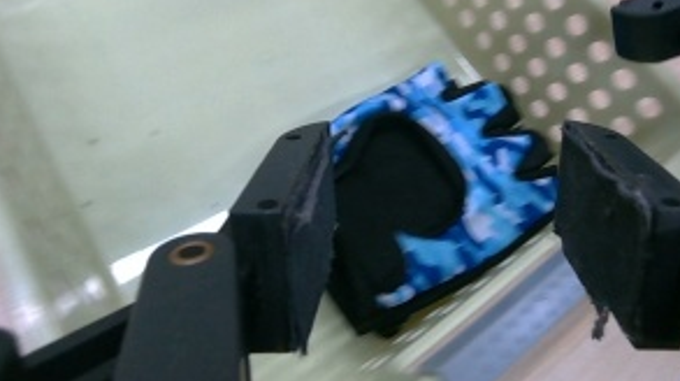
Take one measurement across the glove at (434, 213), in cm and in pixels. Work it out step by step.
Real size ≈ 8.2 cm
Edge pixels: (359, 102), (476, 275)
Apparent size = √((476 - 359)² + (275 - 102)²) = 209 px
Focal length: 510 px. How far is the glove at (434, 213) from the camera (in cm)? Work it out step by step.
Distance = focal length × real size / apparent size = 510 × 8.2 / 209 = 20.0 cm
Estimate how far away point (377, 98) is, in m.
0.21
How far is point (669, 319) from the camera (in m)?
0.07
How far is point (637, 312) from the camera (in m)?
0.07
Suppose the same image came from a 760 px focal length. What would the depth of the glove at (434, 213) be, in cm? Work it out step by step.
Distance = focal length × real size / apparent size = 760 × 8.2 / 209 = 29.8 cm
